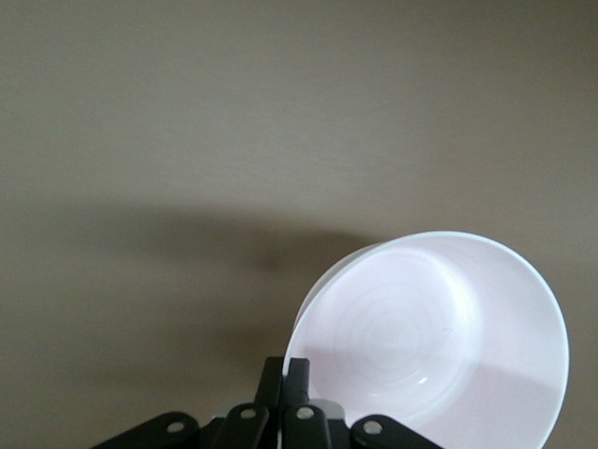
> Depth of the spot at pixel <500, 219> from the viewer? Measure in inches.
Roughly 10.7 in
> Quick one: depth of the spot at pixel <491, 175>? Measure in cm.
Roughly 26.8 cm
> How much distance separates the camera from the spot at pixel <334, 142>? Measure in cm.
Roughly 25.6 cm
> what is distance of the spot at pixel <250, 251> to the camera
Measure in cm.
Roughly 26.2 cm
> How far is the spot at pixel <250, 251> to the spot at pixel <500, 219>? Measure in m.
Roughly 0.168 m
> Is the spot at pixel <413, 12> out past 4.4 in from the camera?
Yes
